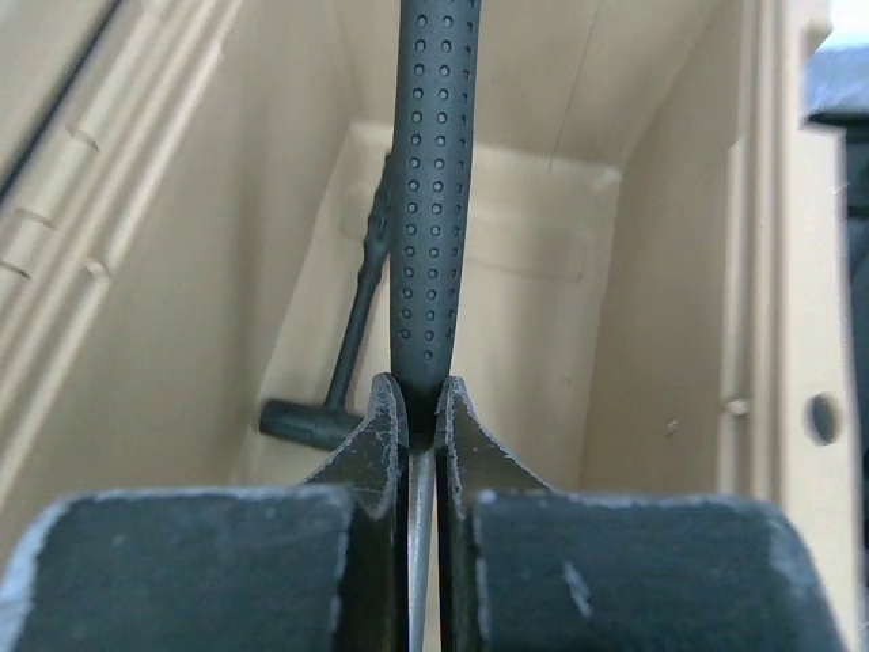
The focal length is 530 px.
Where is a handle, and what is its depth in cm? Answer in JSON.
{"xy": [432, 136], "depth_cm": 12.7}
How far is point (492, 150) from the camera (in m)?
0.37
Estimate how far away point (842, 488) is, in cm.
14.0
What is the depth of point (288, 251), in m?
0.31
